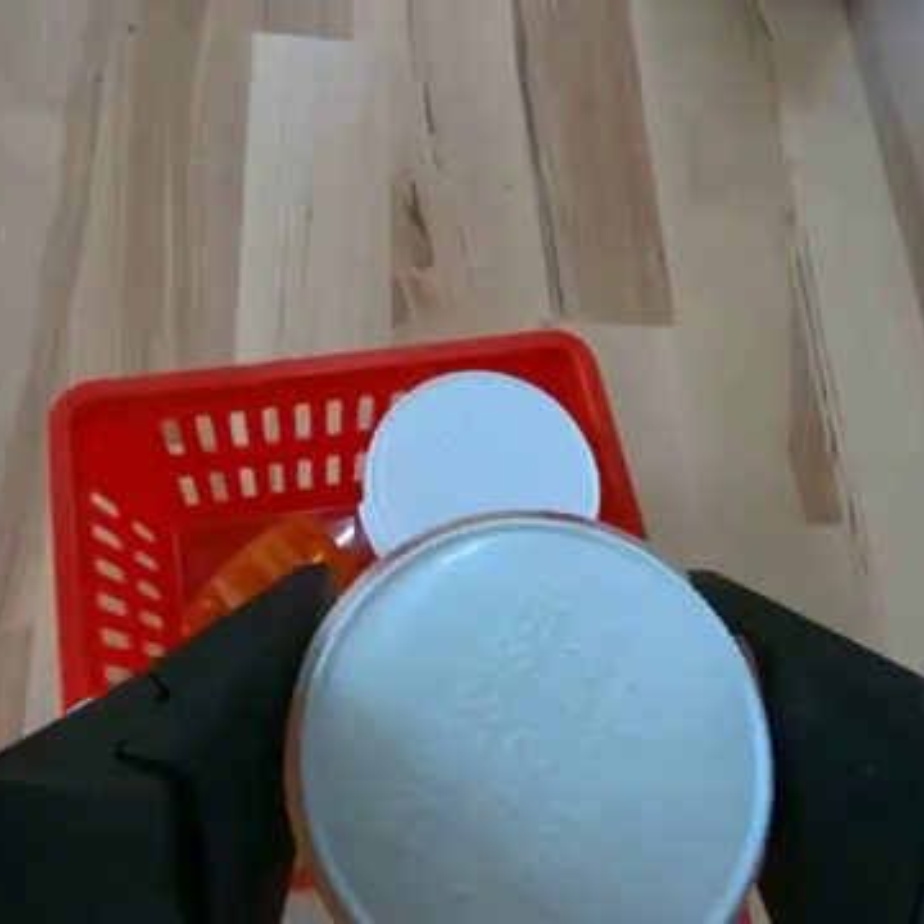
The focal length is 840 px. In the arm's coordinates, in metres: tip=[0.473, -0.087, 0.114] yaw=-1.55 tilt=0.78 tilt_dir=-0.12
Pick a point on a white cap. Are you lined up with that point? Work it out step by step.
White cap: at (535, 761)
Where the gripper would land, going straight down: (518, 614)
Offset right in the image ≈ -0.005 m (measured in the arm's xy plane; from this camera angle, the point appears right of the landing spot)
Offset up in the image ≈ -0.021 m
Image right, in the arm's axes = (cos(yaw), sin(yaw)) = (cos(-1.55), sin(-1.55)) = (0.021, -1.000)
Image up, in the arm's axes = (-sin(yaw), cos(yaw)) = (1.000, 0.021)
Move = offset right × image right + offset up × image up = -0.005 × (0.021, -1.000) + (-0.021) × (1.000, 0.021) = (-0.021, 0.005) m
Goal = tip + move = (0.473, -0.087) + (-0.021, 0.005) = (0.452, -0.082) m
Distance to move = √((-0.021)² + 0.005²) = 0.022 m
Lined up (within 0.02 m)? 0.022 ≥ 0.02, so no
